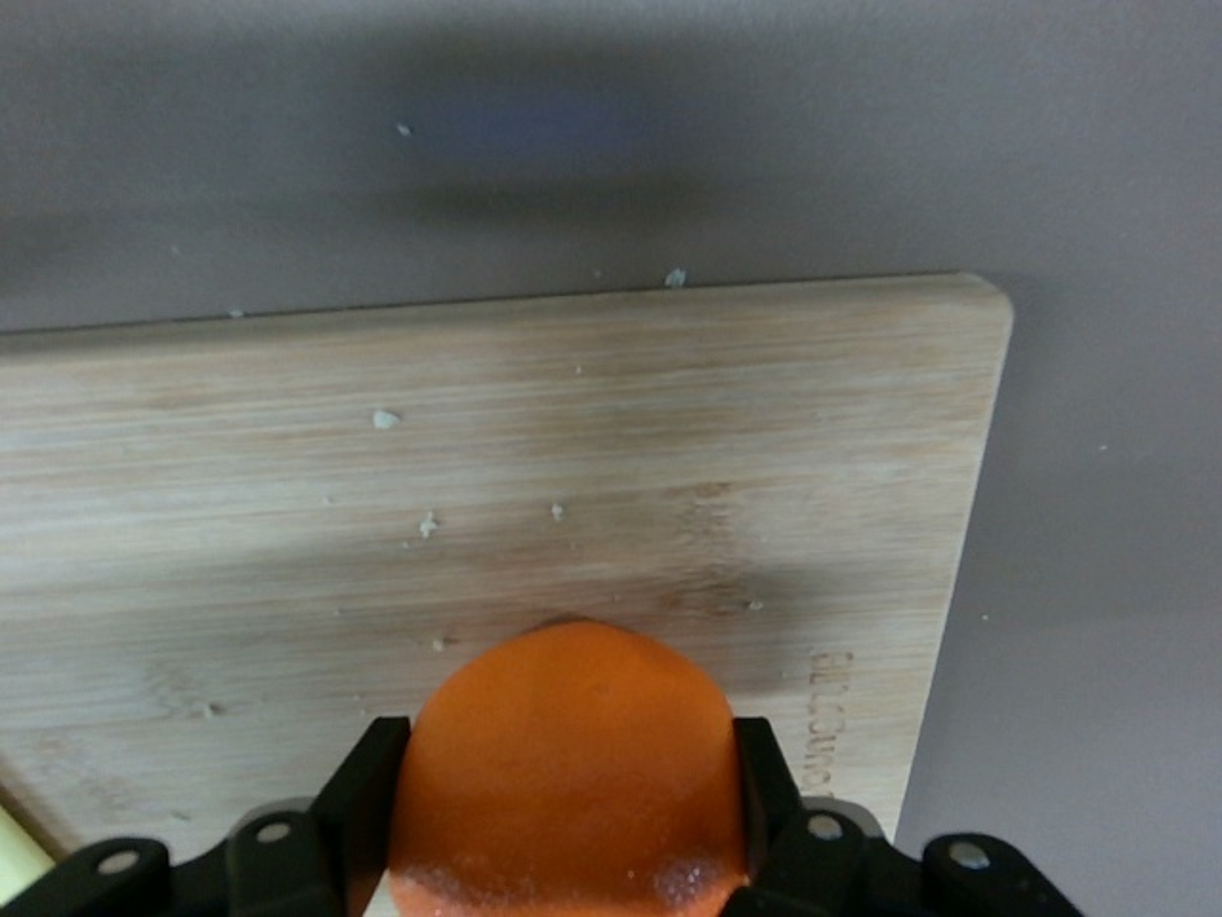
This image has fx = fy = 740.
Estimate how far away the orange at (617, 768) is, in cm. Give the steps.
Real span ≈ 6.1 cm
Opposite edges: (401, 768), (737, 768)
Span in the image = 737 - 401 = 336 px
Distance = focal length × real span / span in the image = 740 × 6.1 / 336 = 13.4 cm
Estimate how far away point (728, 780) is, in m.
0.133
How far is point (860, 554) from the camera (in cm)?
15.6
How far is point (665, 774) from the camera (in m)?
0.125
